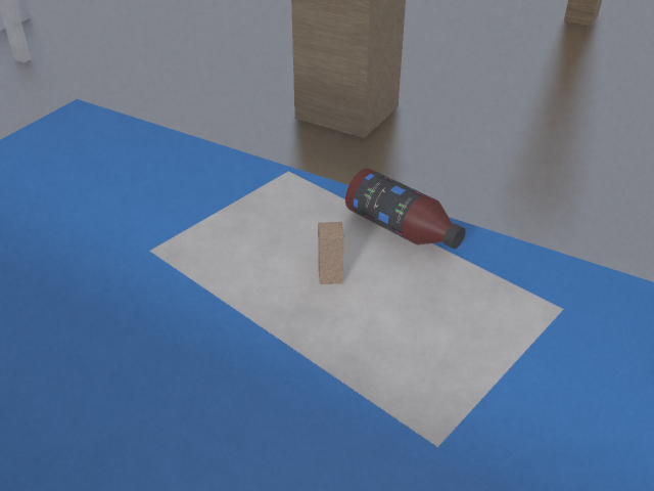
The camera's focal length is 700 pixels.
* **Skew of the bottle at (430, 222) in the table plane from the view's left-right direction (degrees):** 42
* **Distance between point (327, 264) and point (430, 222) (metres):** 0.146
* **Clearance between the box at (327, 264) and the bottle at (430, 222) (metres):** 0.084
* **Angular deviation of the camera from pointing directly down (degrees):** 52
